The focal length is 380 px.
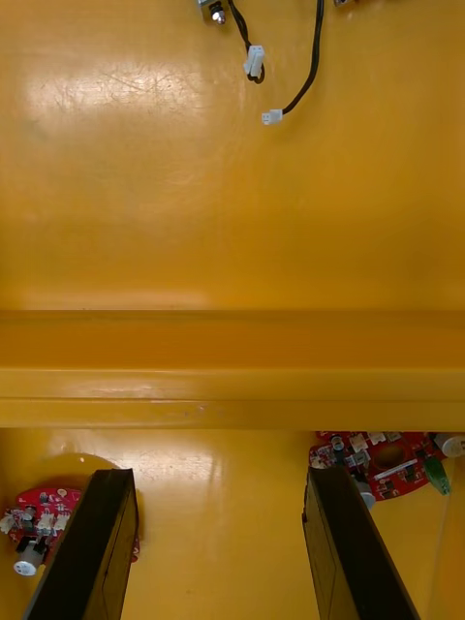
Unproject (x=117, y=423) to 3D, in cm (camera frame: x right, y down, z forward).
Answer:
(-4.7, 5.5, 16.9)

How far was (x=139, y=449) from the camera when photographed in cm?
24.8

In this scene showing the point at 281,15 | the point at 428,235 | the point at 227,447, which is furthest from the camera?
the point at 227,447

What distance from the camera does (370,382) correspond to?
0.157 m

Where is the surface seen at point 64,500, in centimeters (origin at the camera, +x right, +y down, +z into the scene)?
(-10.3, 12.9, 24.4)

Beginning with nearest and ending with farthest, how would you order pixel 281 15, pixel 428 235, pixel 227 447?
pixel 281 15 < pixel 428 235 < pixel 227 447

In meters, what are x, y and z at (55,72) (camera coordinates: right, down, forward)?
(-0.084, -0.114, 0.187)

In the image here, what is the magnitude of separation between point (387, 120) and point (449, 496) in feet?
0.773

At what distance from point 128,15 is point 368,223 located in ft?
0.515

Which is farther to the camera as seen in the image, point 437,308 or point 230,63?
point 437,308

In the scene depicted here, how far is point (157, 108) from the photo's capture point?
190 millimetres

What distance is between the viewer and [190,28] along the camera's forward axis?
0.180 m

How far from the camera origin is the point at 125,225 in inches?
8.18

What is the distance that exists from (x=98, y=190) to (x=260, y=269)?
0.319 ft

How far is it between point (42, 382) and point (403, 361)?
0.155 m

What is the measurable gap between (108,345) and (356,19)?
0.193 m

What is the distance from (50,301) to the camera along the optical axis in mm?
223

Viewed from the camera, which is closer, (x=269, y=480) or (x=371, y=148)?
(x=371, y=148)

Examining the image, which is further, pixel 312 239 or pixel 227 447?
pixel 227 447

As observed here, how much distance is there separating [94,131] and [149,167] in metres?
0.033

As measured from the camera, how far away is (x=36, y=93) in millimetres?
191

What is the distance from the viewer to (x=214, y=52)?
0.182 metres

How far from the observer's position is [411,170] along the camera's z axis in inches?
7.61
